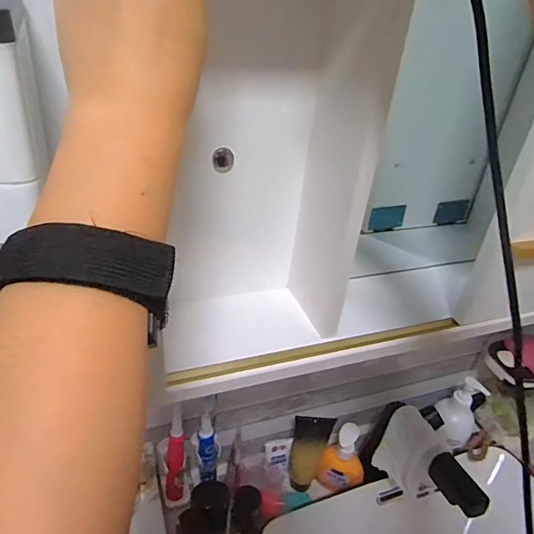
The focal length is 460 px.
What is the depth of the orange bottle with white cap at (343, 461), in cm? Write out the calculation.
Edge pixels: (345, 423), (345, 489)
Actual size ≈ 10.3 cm
Apparent size = 489 - 423 = 66 px
Distance from the camera = focal length · actual size / apparent size = 460 · 10.3 / 66 = 71.8 cm
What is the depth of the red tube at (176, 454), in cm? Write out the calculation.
Edge pixels: (177, 406), (174, 502)
Actual size ≈ 12.8 cm
Apparent size = √((177 - 174)² + (502 - 406)²) = 96 px
Distance from the camera = focal length · actual size / apparent size = 460 · 12.8 / 96 = 61.3 cm
